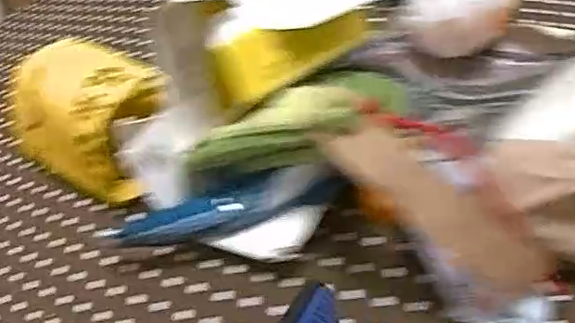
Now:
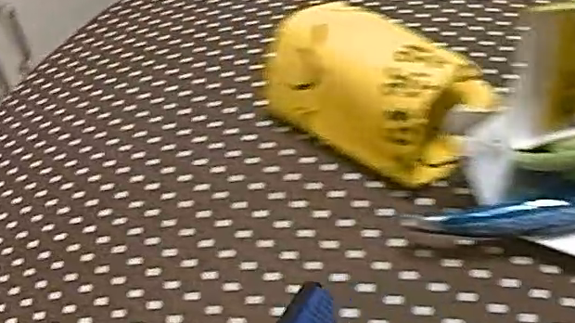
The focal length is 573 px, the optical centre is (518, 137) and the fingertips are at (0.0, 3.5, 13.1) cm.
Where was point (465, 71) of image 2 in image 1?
[148, 83]
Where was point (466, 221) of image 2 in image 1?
[144, 230]
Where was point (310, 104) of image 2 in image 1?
[41, 141]
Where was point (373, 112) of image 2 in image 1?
[69, 140]
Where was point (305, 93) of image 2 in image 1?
[37, 131]
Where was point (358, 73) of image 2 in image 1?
[59, 105]
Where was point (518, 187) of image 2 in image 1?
[197, 188]
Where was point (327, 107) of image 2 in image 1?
[52, 141]
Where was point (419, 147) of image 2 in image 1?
[113, 165]
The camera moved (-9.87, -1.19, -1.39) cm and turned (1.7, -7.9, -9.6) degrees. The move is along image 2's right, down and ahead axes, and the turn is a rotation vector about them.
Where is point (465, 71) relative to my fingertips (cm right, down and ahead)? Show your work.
Same point in image 1: (148, 83)
Lens distortion: too large to triangulate
Depth ≈ 23.7 cm
Right of the camera = (x - centre x) * depth / focal length = (465 - 518) * 23.7 / 573 = -2.2 cm
Down from the camera = (y - centre y) * depth / focal length = (71 - 137) * 23.7 / 573 = -2.7 cm
From the fingertips = (right, down, depth) - fingertips = (-2.2, -2.7, 23.7) - (0.0, 3.5, 13.1) = (-2.2, -6.2, 10.6) cm
Between the fingers? no
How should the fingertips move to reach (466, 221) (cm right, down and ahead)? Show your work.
Same point in image 1: (144, 230)
Lens distortion: too large to triangulate
Depth ≈ 20.3 cm
Right of the camera = (x - centre x) * depth / focal length = (466 - 518) * 20.3 / 573 = -1.8 cm
Down from the camera = (y - centre y) * depth / focal length = (221 - 137) * 20.3 / 573 = 3.0 cm
From the fingertips = (right, down, depth) - fingertips = (-1.8, 3.0, 20.3) - (0.0, 3.5, 13.1) = (-1.8, -0.5, 7.2) cm
Between the fingers? no
